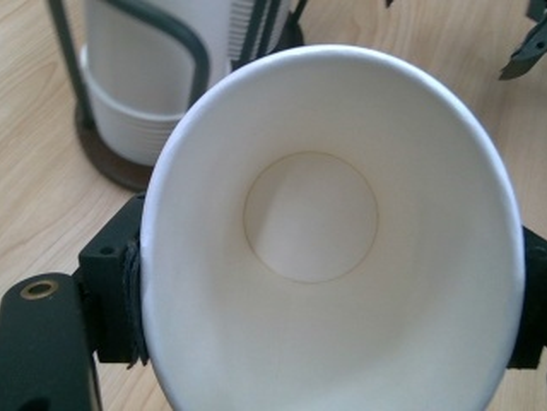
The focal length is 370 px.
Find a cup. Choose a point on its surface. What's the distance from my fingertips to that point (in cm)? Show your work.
Where the fingertips would meet: at (296, 212), depth: about 11.2 cm
Cup: at (329, 240), depth: about 13.6 cm
Forward = object depth - fingertip depth = 13.6 - 11.2 = 2.4 cm
Right of the fingertips: about 1.4 cm
Down from the fingertips: about 1.1 cm
Straight-line distance = sqrt(forward^2 + right^2 + down^2) = sqrt(2.4^2 + 1.4^2 + 1.1^2) = 3.0 cm
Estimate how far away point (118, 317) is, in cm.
7.0
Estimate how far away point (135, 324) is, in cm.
7.2
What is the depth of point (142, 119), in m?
0.182
